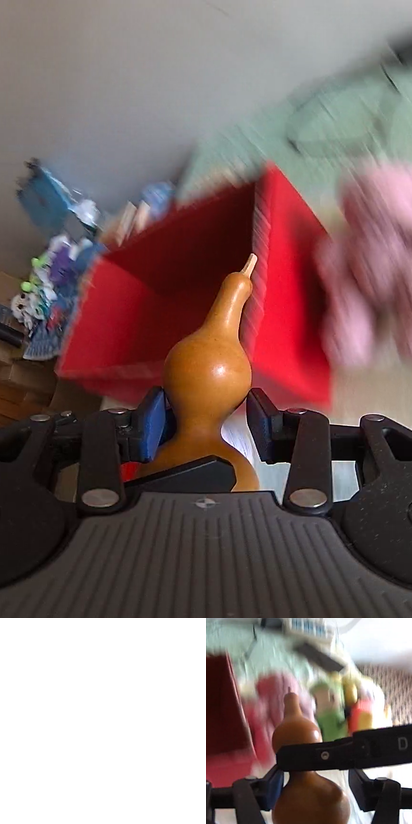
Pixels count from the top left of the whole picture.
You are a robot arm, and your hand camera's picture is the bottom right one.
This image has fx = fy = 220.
### How far back from the lens is the power strip at <307, 626>? [cm]
71.4 cm

### Check whether the dark remote at <319, 657> lies at a greater depth than the pink plush at <269, 697>.
Yes

### Calculate the distance from the dark remote at <319, 657> to the pink plush at <269, 697>. [cm]
38.3 cm

### depth of the spot at pixel <331, 647>
[cm]
72.2 cm

### Guess how far the spot at pixel <408, 755> is from the lens. [cm]
8.0 cm

### which one is more distant the spot at pixel <238, 784> or the spot at pixel <212, 677>
The spot at pixel <212, 677>

### Determine the distance from the spot at pixel <408, 755> to the power strip at <307, 626>. [cm]
72.3 cm

